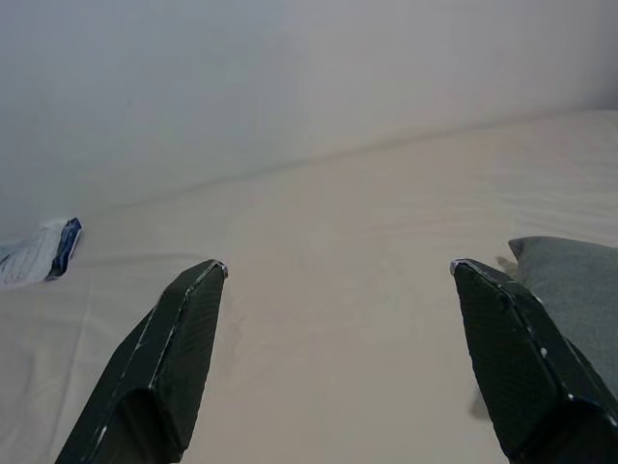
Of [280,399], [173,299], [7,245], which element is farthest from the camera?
[7,245]

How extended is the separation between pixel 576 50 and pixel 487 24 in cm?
26.3

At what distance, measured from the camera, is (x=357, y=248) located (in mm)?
651

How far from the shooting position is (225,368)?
494 mm

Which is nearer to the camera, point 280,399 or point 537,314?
point 537,314

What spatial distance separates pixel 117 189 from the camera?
85.4 centimetres

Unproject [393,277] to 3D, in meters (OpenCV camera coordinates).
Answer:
(0.122, 0.070, 0.579)

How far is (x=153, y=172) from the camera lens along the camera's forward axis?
85.2 centimetres

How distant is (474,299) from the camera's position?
0.322ft

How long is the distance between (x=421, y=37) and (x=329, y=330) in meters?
0.66

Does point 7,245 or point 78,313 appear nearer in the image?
point 78,313

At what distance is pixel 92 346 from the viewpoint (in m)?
0.57

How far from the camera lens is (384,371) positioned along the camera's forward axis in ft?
1.48

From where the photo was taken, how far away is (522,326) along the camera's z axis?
76mm

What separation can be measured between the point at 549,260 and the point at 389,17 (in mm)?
599

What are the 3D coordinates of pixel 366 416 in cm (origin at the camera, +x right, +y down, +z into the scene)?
(5.8, 19.6, 41.1)

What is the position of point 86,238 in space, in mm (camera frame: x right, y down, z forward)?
(-468, 16, 811)

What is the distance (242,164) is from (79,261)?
0.39 meters

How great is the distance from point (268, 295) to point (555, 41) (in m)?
0.88

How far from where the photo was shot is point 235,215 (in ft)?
2.60

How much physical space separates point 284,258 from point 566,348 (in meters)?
0.59

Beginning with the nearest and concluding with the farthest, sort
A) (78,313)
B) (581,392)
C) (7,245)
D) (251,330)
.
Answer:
(581,392)
(251,330)
(78,313)
(7,245)

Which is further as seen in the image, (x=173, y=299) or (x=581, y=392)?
(x=173, y=299)
